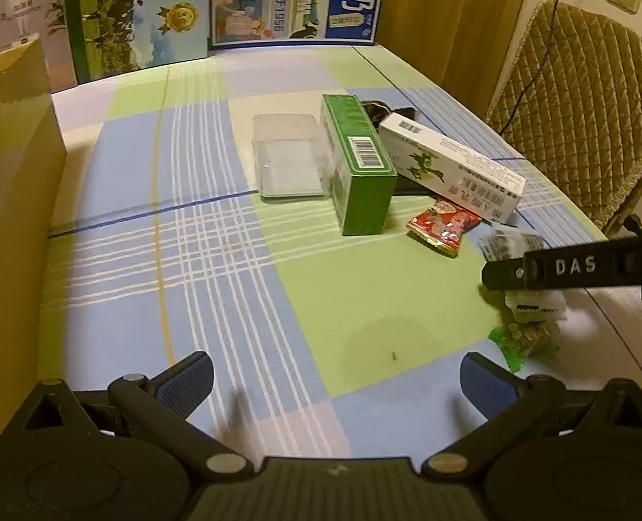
Point (160,307) has a depth from the camera of 21.5 centimetres.
Point (301,69) has a depth from the camera of 47.5 centimetres.
Taking depth into account, point (214,57) and point (603,441) are 59.5 centimetres apart.
The distance from the camera to point (273,152) exceeds that to point (603,441) by 27.5 centimetres.
When point (541,283) and point (214,57) are compared by camera distance, the farther is point (214,57).
Along the camera's viewing axis, point (373,204) is 25.0 centimetres out.
